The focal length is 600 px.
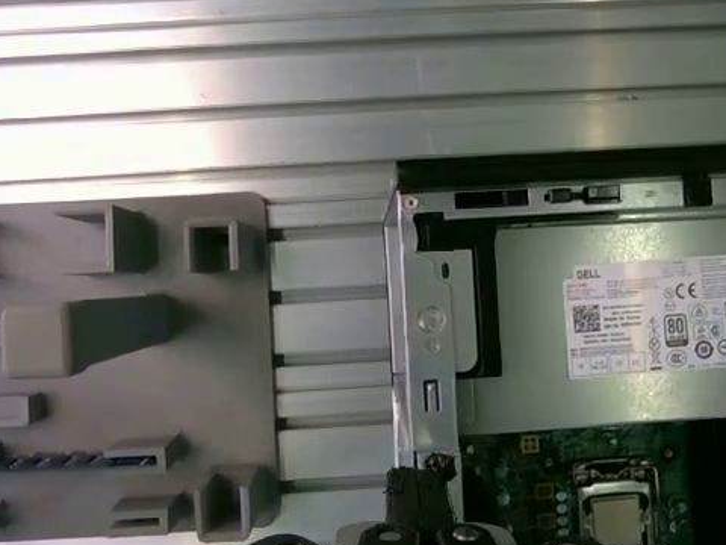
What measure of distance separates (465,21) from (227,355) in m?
0.260

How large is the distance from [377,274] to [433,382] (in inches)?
6.87

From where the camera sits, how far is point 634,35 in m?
0.379

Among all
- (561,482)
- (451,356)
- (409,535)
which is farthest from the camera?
(561,482)

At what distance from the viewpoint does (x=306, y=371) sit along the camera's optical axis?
14.99 inches

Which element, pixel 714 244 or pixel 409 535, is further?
pixel 714 244

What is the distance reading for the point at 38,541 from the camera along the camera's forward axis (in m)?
0.380

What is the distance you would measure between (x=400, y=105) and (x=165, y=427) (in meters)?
0.250

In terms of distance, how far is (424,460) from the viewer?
208 mm

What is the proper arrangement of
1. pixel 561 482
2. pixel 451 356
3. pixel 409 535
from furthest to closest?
pixel 561 482 > pixel 451 356 > pixel 409 535

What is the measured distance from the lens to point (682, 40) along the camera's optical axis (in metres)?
0.379

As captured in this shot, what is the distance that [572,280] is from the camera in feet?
0.732

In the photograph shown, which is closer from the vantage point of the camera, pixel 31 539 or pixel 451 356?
pixel 451 356

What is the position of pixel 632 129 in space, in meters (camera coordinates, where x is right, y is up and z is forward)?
(0.174, 0.092, 0.379)

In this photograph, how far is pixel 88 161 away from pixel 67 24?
0.295ft

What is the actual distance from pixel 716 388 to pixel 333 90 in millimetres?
272

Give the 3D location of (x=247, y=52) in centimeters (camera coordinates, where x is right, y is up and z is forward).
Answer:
(-7.4, 14.1, 38.2)

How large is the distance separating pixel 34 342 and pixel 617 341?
22.4cm

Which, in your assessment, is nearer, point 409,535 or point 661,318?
point 409,535

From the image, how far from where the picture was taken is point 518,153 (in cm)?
37.9

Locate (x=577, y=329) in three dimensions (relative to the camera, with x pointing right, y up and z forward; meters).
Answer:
(0.080, -0.021, 0.223)

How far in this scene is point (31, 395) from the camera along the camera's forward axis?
36.6 cm

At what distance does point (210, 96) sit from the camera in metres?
0.382
